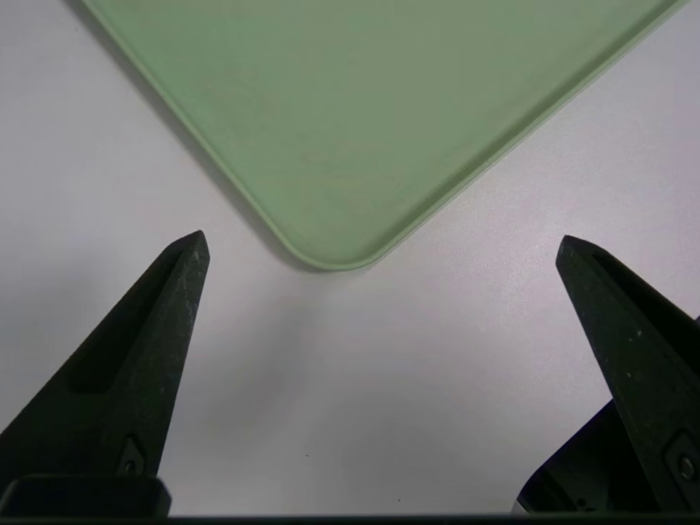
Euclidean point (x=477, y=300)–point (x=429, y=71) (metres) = 0.125
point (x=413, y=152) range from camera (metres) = 0.249
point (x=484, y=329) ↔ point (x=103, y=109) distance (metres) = 0.227
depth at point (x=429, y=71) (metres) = 0.253
